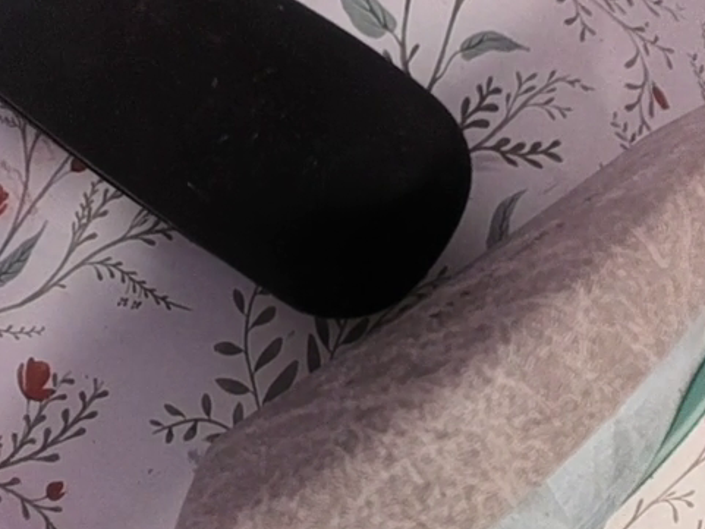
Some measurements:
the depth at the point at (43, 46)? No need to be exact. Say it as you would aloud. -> Ten centimetres.
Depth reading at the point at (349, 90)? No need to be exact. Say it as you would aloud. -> Ten centimetres.
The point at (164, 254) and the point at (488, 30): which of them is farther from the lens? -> The point at (488, 30).
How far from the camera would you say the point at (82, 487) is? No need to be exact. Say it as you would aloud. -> Eleven centimetres.
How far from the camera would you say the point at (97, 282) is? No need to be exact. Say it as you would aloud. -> Twelve centimetres.
